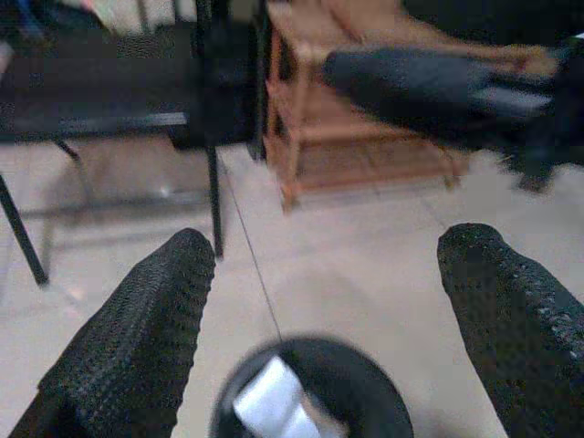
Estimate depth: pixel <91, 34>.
Roughly 84.2 cm
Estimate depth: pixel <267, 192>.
Roughly 104.5 cm
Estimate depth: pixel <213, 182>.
Roughly 76.2 cm
